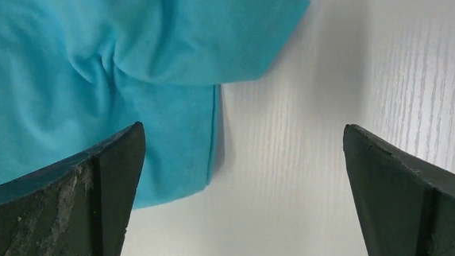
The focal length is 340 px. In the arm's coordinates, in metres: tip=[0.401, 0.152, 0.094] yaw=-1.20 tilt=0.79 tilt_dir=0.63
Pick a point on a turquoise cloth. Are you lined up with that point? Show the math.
Turquoise cloth: at (87, 28)
Going straight down, the gripper lands at: (275, 103)
Offset right in the picture ≈ -0.107 m
Offset up in the picture ≈ 0.047 m
Picture right, in the arm's axes = (cos(yaw), sin(yaw)) = (cos(-1.20), sin(-1.20)) = (0.362, -0.932)
Picture up, in the arm's axes = (-sin(yaw), cos(yaw)) = (0.932, 0.362)
Move = offset right × picture right + offset up × picture up = -0.107 × (0.362, -0.932) + 0.047 × (0.932, 0.362) = (0.005, 0.117) m
Target = tip + move = (0.401, 0.152) + (0.005, 0.117) = (0.406, 0.269) m
Length of the move = √(0.005² + 0.117²) = 0.117 m
Lined up (within 0.02 m)? 0.117 ≥ 0.02, so no
